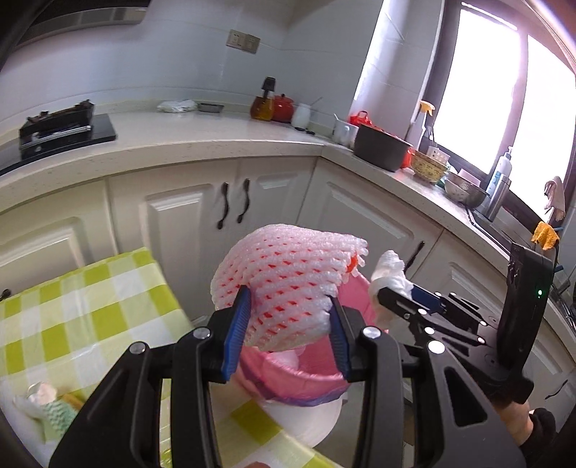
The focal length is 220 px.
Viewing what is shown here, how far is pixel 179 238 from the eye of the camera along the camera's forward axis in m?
0.47

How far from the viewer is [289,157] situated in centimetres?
59.6

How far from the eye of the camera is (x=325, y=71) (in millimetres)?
760

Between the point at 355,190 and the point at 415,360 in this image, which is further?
the point at 355,190

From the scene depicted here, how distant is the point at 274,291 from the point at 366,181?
1.857 feet

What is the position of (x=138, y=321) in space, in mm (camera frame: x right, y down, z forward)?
(-220, 124, 258)

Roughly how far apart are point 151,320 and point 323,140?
0.73m

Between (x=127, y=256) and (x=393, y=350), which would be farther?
(x=127, y=256)

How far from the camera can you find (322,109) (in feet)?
2.73

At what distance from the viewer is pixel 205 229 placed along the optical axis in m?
0.53

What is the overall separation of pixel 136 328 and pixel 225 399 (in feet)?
0.53

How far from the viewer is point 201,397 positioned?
0.05 metres

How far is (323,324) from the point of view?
106 millimetres

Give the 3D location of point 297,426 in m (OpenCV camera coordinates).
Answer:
(0.019, 0.350, 0.301)

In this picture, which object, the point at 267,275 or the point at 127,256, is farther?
the point at 127,256

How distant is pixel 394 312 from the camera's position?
175mm

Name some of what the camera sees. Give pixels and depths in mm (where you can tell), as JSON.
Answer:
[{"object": "pink-lined trash bin", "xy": [306, 381], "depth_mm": 204}, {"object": "bench", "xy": [90, 310]}, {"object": "pink foam fruit net", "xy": [288, 284]}, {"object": "green wavy cloth", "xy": [54, 413]}]

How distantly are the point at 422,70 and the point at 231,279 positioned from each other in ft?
4.22
